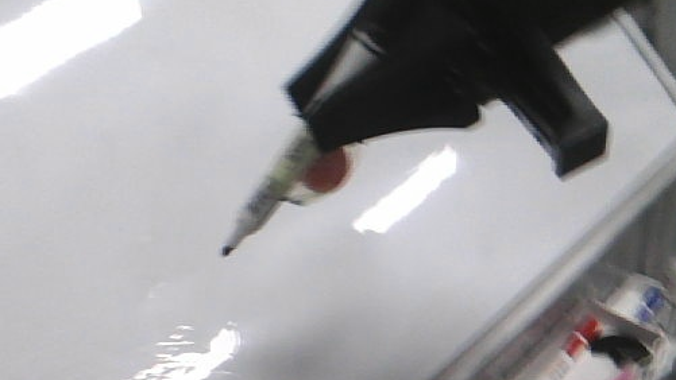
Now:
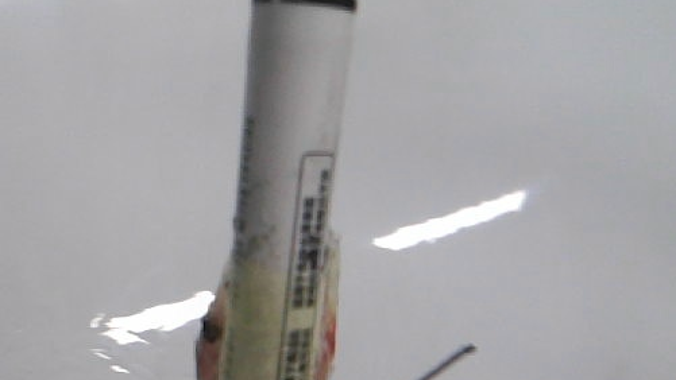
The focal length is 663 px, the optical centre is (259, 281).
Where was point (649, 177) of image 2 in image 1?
hidden
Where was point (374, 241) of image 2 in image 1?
hidden
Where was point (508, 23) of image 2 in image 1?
[304, 27]
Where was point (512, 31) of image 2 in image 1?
[309, 31]
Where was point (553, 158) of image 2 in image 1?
hidden
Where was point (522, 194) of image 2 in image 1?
hidden
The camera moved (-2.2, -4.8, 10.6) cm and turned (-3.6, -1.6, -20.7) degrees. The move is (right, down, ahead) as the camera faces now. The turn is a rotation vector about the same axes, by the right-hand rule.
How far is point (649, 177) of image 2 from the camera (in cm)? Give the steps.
In image 1: hidden, so can't triangulate
Estimated depth ≈ 41.9 cm
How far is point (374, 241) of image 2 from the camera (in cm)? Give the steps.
In image 1: hidden, so can't triangulate
Estimated depth ≈ 33.6 cm
